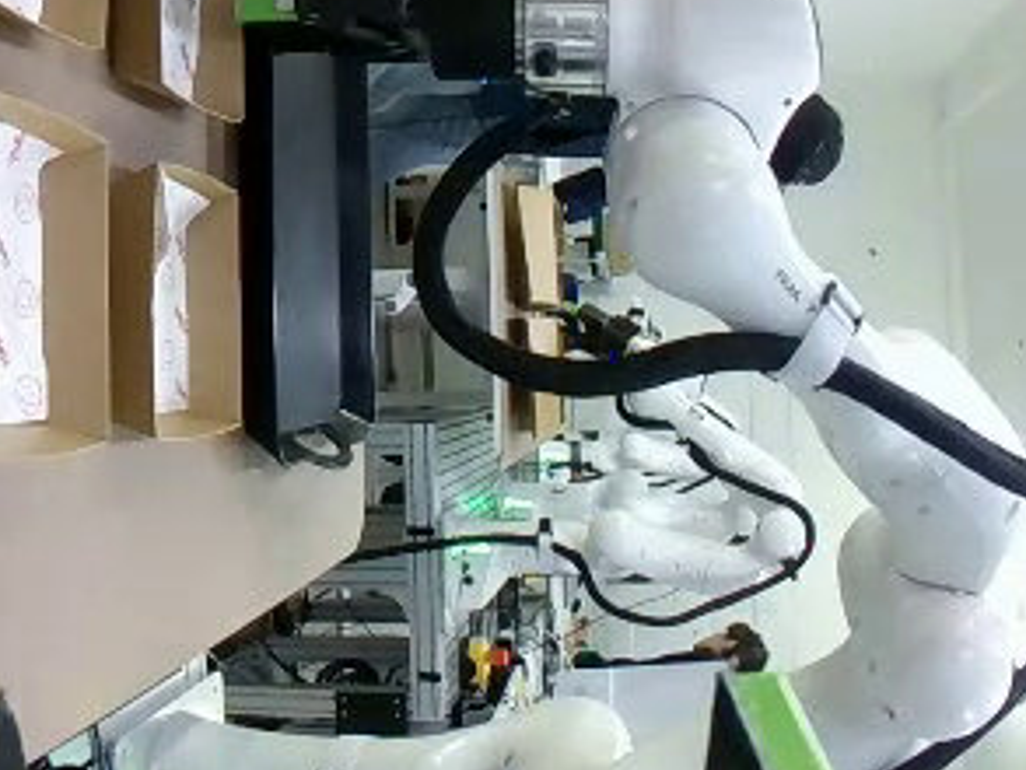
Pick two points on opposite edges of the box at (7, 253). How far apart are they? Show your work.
True size ≈ 15.7 cm
Endpoints: (7, 96), (7, 456)
Size in the image = 456 - 96 = 360 px
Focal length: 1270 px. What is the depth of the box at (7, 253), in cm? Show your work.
Distance from the camera = focal length · true size / size in the image = 1270 · 15.7 / 360 = 55.4 cm
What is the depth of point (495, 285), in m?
2.598
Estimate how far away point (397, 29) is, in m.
0.755
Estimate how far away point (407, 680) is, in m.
2.624
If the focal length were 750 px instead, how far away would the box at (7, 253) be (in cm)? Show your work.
Distance from the camera = focal length · true size / size in the image = 750 · 15.7 / 360 = 32.7 cm
